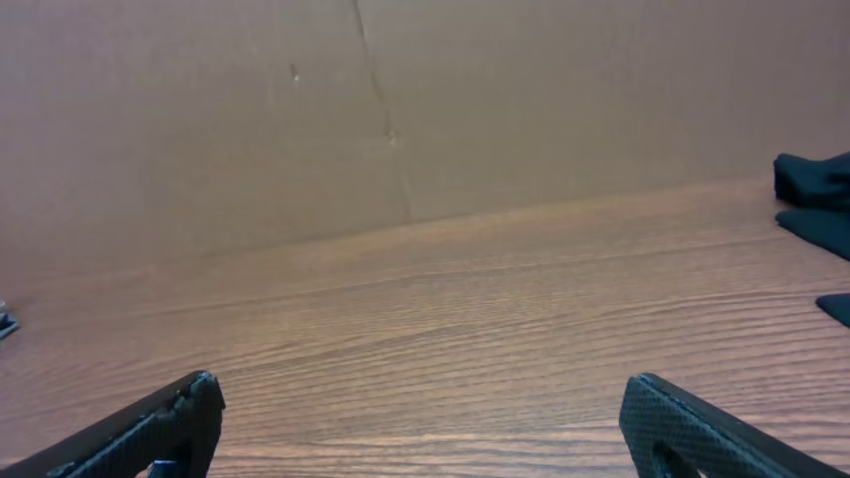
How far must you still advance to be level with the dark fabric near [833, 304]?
212 mm
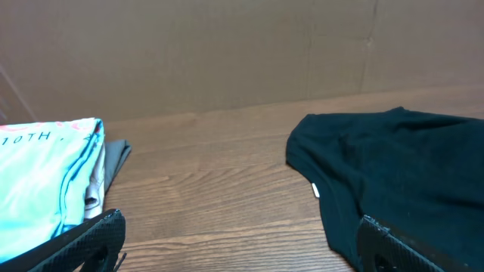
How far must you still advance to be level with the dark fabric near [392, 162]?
253 mm
